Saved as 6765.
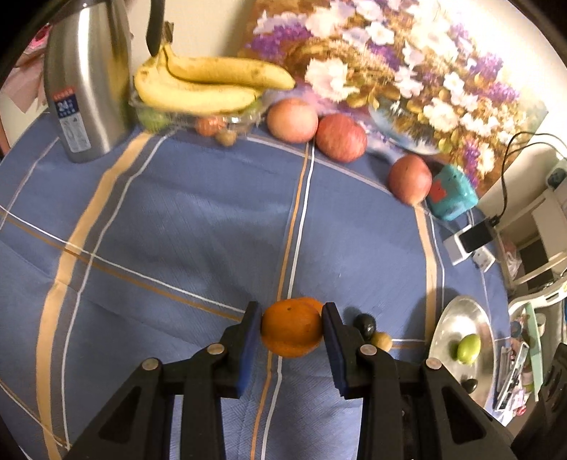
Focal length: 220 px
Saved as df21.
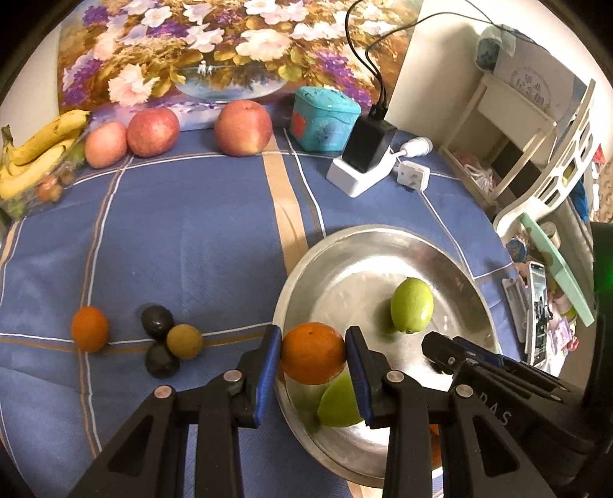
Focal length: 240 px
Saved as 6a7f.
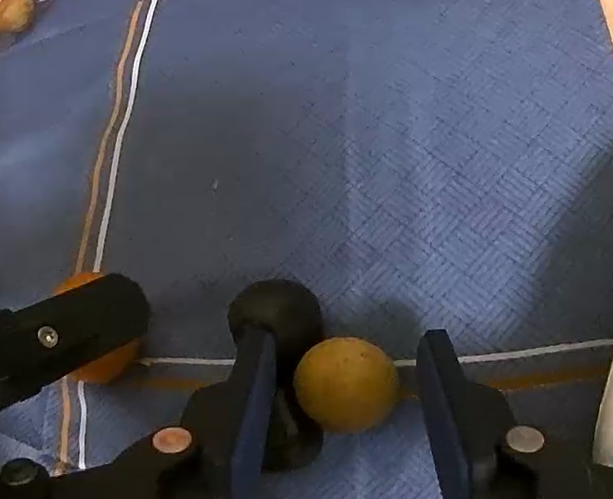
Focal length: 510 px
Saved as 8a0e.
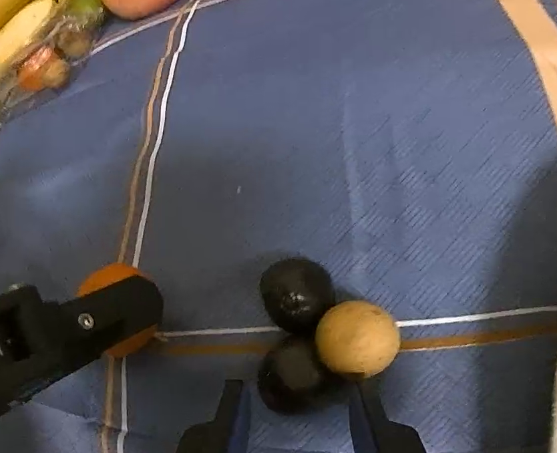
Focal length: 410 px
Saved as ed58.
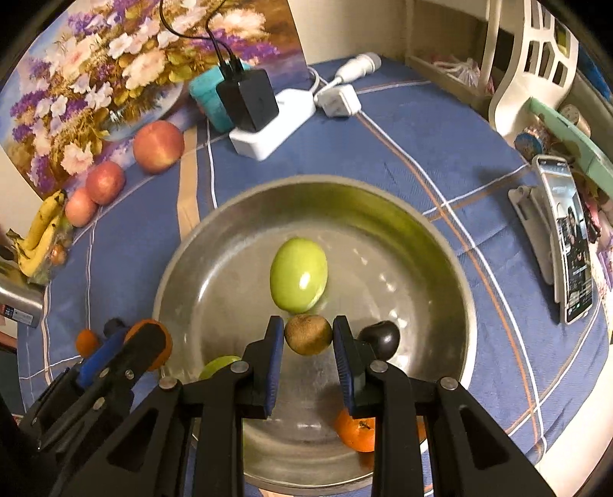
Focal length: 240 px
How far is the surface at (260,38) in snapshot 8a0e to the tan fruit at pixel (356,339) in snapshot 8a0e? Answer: 180mm
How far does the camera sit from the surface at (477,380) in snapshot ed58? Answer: 127mm
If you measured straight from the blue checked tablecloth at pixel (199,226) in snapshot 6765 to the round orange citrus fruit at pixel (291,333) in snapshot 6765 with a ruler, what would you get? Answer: 147mm
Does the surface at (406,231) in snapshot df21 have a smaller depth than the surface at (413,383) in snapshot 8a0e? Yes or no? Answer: No
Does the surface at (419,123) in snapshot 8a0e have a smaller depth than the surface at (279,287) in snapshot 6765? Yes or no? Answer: Yes
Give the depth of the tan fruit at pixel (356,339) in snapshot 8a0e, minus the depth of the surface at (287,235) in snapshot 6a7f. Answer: -43mm
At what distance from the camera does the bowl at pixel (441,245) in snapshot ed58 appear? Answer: 141mm
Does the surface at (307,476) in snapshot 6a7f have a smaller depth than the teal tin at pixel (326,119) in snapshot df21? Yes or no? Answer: Yes
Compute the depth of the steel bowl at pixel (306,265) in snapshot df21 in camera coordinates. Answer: 177mm
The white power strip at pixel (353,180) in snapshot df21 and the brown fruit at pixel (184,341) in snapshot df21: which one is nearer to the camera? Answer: The brown fruit
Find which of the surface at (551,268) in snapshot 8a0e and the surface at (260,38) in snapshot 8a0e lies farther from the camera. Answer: The surface at (260,38) in snapshot 8a0e
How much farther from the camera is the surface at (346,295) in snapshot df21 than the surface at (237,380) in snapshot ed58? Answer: 137mm
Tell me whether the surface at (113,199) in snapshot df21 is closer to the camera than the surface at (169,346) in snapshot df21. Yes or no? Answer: No
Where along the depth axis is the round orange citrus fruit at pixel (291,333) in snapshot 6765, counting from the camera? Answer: 101mm
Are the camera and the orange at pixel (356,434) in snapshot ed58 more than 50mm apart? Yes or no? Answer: Yes
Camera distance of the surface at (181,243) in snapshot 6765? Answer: 193mm
